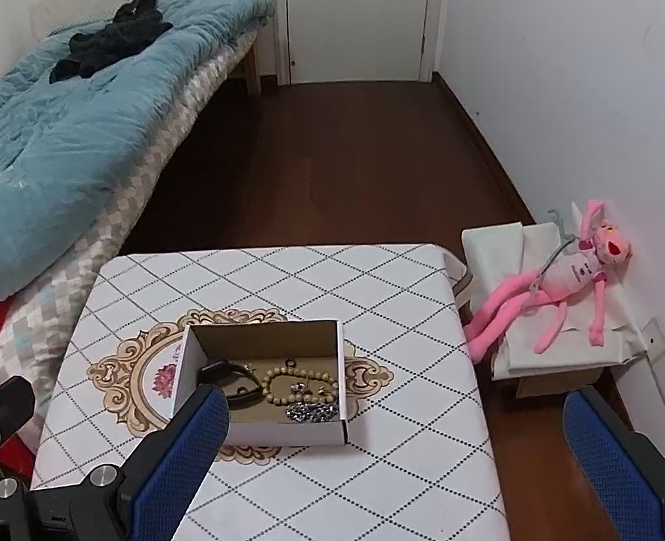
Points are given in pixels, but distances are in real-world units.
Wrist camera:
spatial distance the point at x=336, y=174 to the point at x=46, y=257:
46.3 inches.
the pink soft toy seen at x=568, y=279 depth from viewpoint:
31.2 inches.
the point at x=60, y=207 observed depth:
22.9 inches.
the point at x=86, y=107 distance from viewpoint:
29.7 inches.
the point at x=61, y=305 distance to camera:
22.5 inches.
